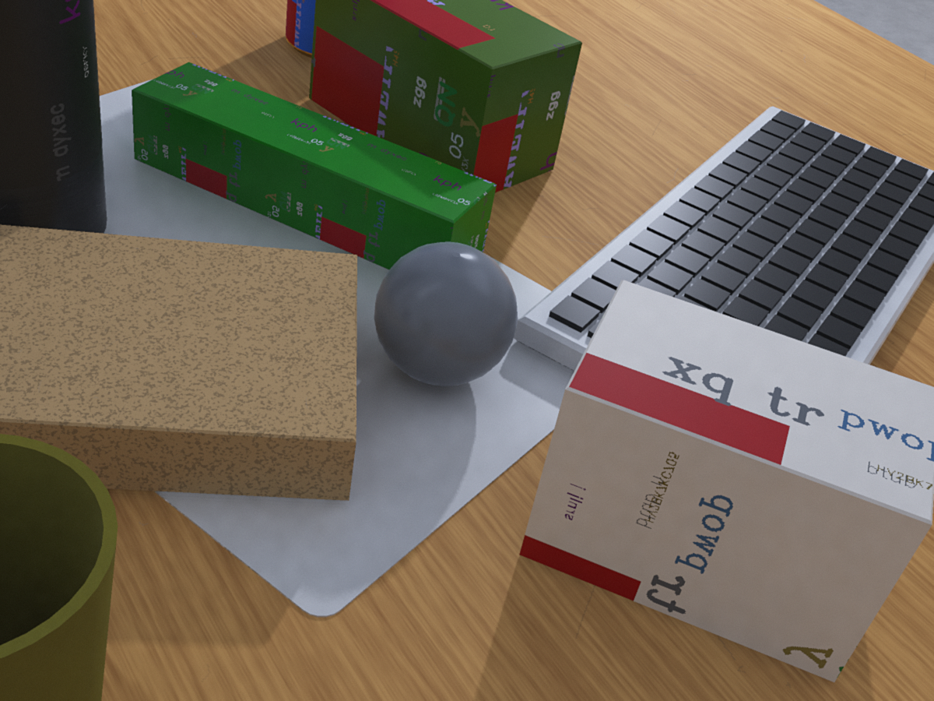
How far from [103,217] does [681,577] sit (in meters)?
0.29

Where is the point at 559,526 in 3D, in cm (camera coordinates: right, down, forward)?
(3.1, 5.9, 36.4)

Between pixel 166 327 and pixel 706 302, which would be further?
pixel 706 302

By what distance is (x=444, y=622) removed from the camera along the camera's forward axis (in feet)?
1.16

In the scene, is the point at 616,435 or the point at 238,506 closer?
the point at 616,435

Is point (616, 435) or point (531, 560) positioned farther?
point (531, 560)

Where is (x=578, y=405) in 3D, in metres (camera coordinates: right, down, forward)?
(0.034, 0.017, 0.333)

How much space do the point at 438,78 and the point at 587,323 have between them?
157 mm

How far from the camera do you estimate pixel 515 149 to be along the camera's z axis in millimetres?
559

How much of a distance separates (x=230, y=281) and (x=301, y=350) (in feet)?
0.16

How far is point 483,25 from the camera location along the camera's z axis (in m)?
0.55

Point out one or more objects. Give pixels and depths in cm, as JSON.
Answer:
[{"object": "box", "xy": [735, 479], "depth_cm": 32.6}]

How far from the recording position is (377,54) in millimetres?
562

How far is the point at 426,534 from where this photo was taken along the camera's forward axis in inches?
14.95

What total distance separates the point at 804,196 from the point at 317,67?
0.893ft

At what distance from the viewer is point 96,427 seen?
0.35 m

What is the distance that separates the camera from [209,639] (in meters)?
0.34

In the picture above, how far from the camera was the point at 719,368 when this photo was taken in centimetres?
35.0
